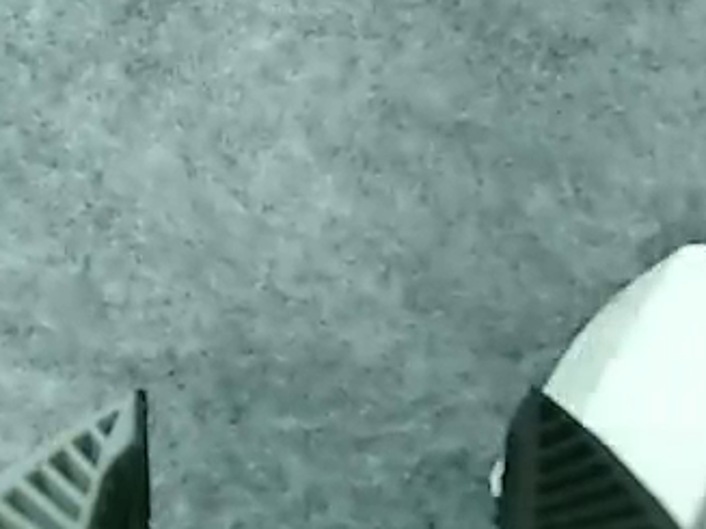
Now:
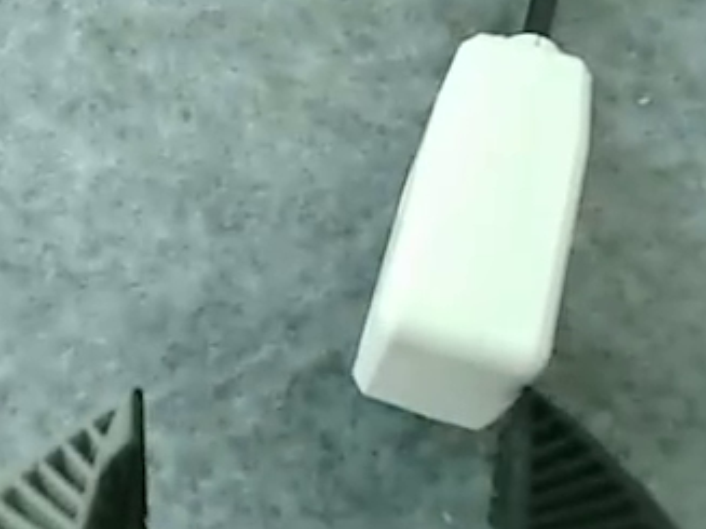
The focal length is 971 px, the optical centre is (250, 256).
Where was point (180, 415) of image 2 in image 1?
[319, 449]
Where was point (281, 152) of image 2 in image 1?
[484, 267]
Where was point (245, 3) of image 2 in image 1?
[504, 128]
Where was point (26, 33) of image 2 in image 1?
[319, 73]
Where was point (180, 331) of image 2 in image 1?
[347, 378]
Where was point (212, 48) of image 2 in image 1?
[464, 153]
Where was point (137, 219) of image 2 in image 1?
[348, 268]
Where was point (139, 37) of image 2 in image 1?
[409, 118]
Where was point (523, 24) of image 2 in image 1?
out of view
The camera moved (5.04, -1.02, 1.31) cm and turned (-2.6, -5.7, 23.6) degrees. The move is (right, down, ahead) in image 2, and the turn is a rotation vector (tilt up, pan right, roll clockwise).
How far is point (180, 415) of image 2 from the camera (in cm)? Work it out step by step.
Same point in image 1: (319, 449)
Lens distortion: small
With the camera's turn undone = (319, 449) rotated by (2.6, 5.7, -23.6) degrees = (477, 344)
Disparity in x = 477 - 180 = 297 px
Pixels from centre = 477 - 250 = 227 px
Depth = (focal length · move right - pixels from centre · move ahead) / disparity = (971 · 5.04 - 227 · 1.31) / 297 = (4893.84 - 297.37) / 297 = 4596.47 / 297 = 15.5 cm
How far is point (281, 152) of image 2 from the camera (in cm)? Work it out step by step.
Same point in image 1: (484, 267)
Lens distortion: small
With the camera's turn undone = (484, 267) rotated by (2.6, 5.7, -23.6) degrees = (562, 106)
Disparity in x = 562 - 281 = 281 px
Pixels from centre = 562 - 250 = 312 px
Depth = (focal length · move right - pixels from centre · move ahead) / disparity = (971 · 5.04 - 312 · 1.31) / 281 = (4893.84 - 408.72) / 281 = 4485.12 / 281 = 16.0 cm
